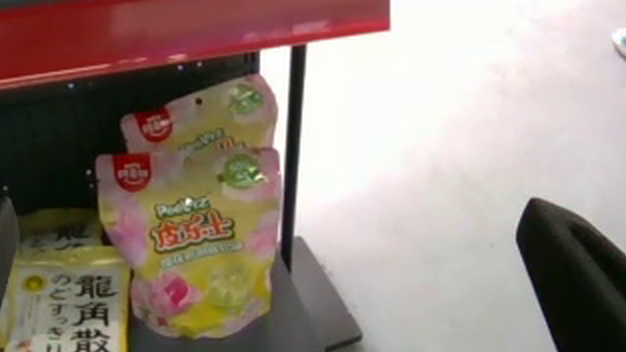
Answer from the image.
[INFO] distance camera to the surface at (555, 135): 6.7 feet.
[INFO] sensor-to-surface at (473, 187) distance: 6.0 feet.
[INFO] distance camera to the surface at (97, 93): 2.5 feet.
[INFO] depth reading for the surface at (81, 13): 1.1 feet.
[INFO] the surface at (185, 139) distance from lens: 2.1 feet.
